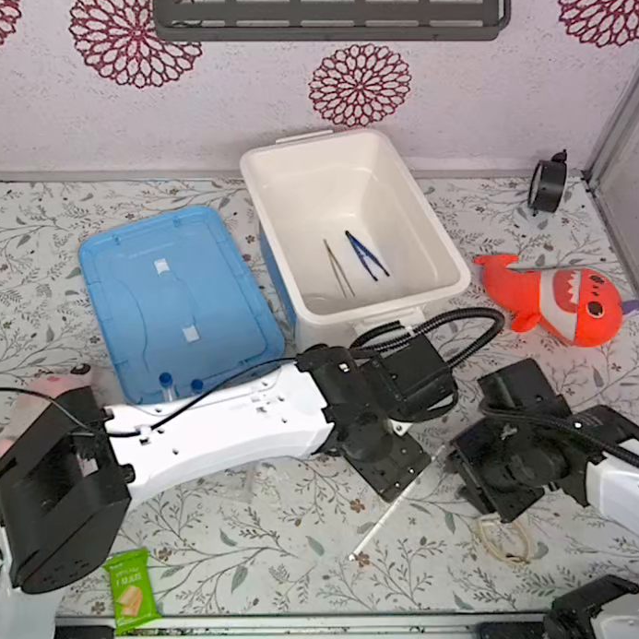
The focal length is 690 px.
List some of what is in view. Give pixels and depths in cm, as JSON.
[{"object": "green snack packet", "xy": [135, 598], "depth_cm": 79.1}]
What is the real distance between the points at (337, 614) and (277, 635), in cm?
7.5
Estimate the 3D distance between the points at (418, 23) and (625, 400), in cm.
60.4
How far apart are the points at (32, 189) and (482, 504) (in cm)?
88.4
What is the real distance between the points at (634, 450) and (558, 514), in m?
0.336
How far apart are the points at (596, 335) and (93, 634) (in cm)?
75.0
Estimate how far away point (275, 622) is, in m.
0.784
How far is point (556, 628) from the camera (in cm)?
68.0
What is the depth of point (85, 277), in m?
1.087
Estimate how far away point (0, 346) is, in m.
1.019
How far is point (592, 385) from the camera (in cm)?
98.0
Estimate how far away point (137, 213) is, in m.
1.186
